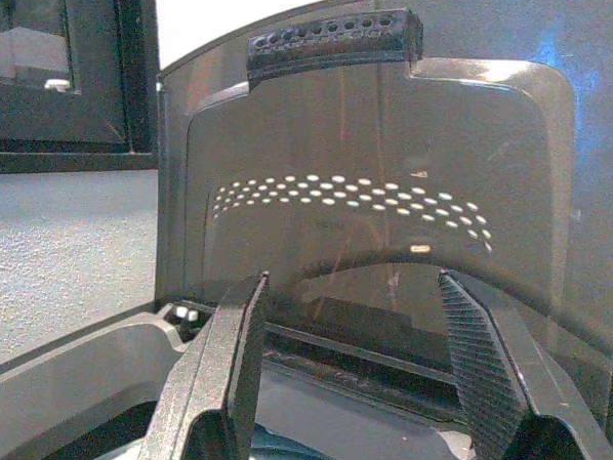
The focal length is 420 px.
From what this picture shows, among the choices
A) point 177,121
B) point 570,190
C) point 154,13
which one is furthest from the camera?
point 154,13

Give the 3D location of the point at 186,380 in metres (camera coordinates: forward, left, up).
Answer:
(0.073, 0.021, -0.027)

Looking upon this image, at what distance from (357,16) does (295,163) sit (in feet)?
0.40

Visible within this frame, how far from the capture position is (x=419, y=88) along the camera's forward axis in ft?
0.93

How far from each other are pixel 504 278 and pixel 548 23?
0.16 meters

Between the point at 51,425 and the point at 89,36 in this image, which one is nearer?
the point at 51,425

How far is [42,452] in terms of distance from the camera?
0.36 meters

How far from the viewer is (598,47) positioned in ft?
0.74

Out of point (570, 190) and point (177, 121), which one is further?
point (177, 121)

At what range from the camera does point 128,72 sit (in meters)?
0.62

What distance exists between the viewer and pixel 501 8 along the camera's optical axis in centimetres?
25.2

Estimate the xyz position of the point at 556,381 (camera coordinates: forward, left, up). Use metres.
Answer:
(0.071, -0.043, -0.026)

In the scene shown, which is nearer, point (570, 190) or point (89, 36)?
point (570, 190)

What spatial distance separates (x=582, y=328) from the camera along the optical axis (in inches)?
9.33

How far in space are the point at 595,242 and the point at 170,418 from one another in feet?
0.81

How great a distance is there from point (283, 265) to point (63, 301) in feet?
1.13

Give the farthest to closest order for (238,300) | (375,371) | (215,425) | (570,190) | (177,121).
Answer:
(177,121) → (375,371) → (570,190) → (238,300) → (215,425)

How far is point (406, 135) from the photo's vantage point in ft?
0.96

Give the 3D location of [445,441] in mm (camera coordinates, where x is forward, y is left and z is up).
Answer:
(257, -87, -132)

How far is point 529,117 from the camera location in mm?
247

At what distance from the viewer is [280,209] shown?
36.8cm

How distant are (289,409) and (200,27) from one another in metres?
0.52

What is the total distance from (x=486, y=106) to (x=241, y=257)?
25.1 centimetres
